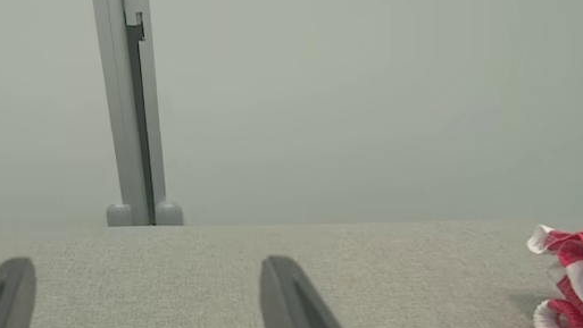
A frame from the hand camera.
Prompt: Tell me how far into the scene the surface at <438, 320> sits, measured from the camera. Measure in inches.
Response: roughly 14.1in

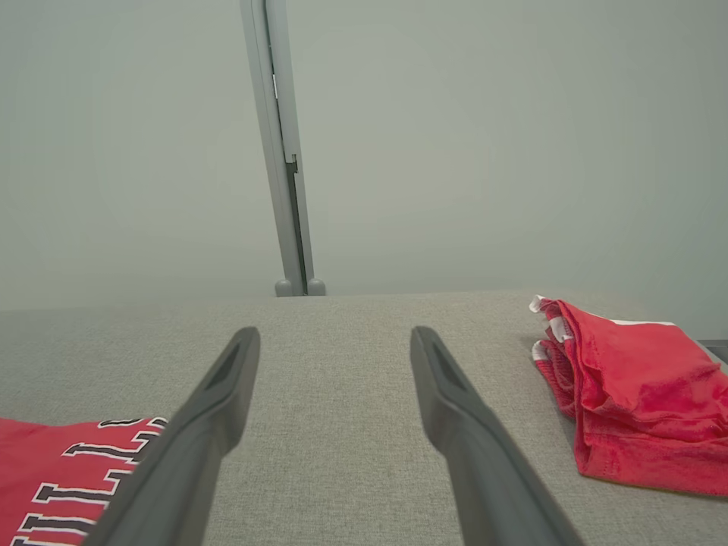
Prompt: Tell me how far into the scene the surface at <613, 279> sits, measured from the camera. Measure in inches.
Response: roughly 32.9in

